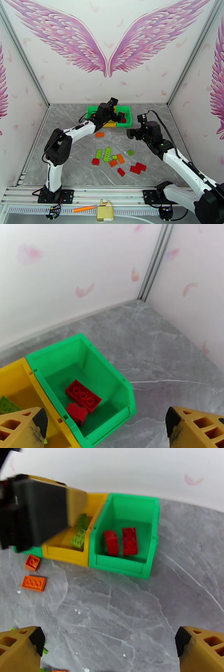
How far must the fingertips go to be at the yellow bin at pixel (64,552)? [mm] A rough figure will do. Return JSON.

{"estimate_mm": 259}

